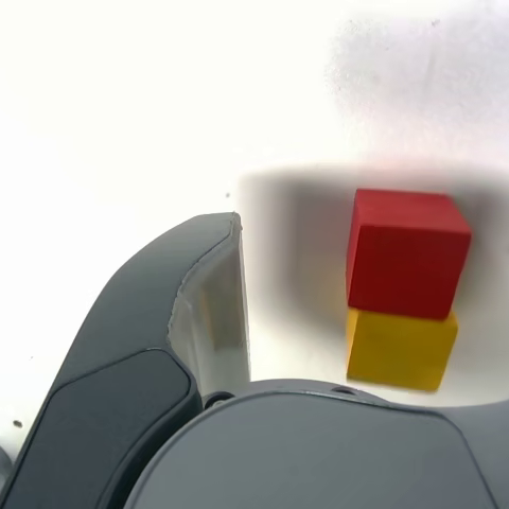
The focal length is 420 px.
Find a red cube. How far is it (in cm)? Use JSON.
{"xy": [409, 238], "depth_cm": 15.3}
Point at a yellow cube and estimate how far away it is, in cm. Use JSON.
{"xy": [398, 350], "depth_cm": 17.7}
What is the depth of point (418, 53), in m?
0.157
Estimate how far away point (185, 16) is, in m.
0.170
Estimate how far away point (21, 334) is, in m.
0.292
